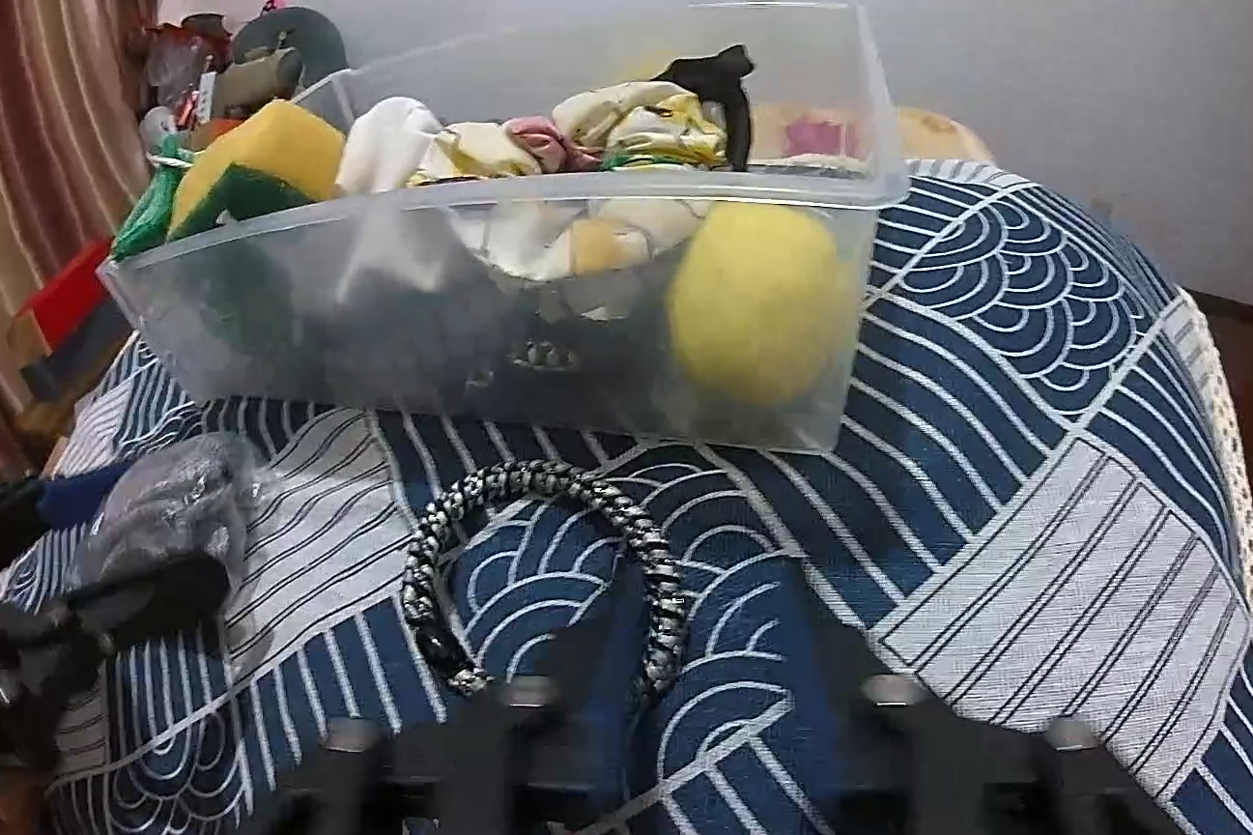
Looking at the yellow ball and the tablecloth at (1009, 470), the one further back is the tablecloth.
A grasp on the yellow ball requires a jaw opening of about 3 centimetres.
